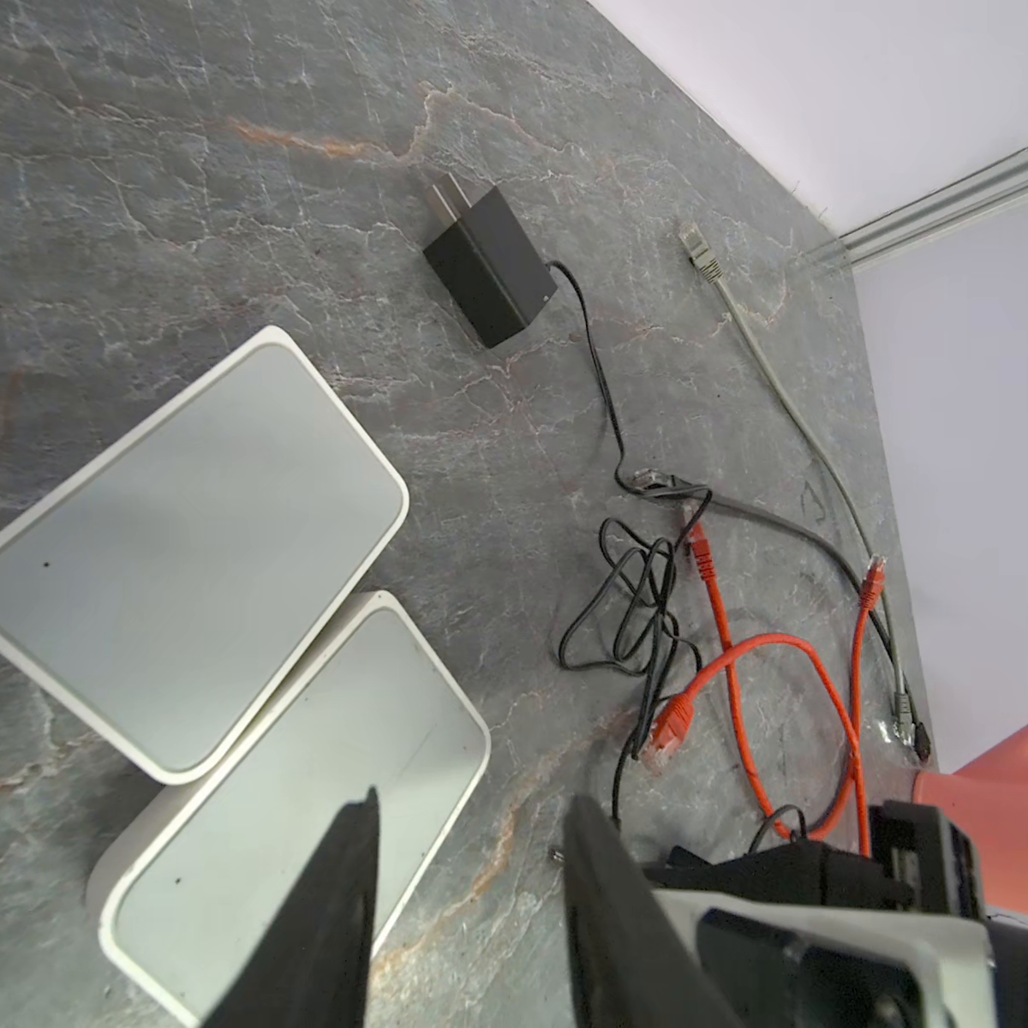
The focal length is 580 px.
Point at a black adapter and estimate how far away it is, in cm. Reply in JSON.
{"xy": [481, 254], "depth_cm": 23.1}
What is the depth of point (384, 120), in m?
0.242
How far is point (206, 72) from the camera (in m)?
0.195
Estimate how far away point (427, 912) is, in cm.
19.9
